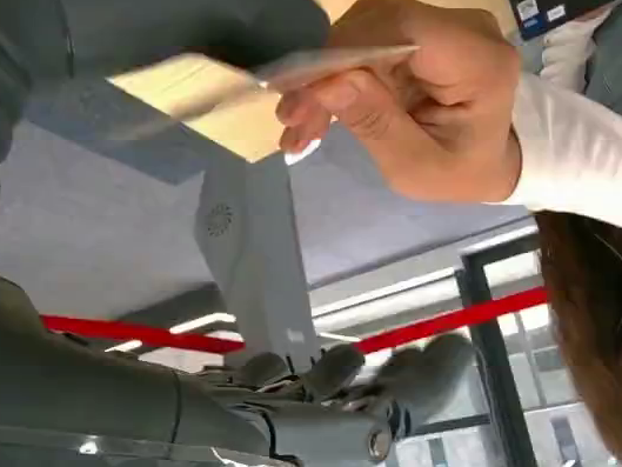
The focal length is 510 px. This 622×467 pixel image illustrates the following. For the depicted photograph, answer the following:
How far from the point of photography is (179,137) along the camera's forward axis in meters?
1.894

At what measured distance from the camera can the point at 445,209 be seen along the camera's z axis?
2914 mm

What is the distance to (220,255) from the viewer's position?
52.81 inches

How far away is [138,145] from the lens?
1.896 m

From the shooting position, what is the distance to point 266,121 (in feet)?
1.983

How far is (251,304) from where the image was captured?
125.0 centimetres
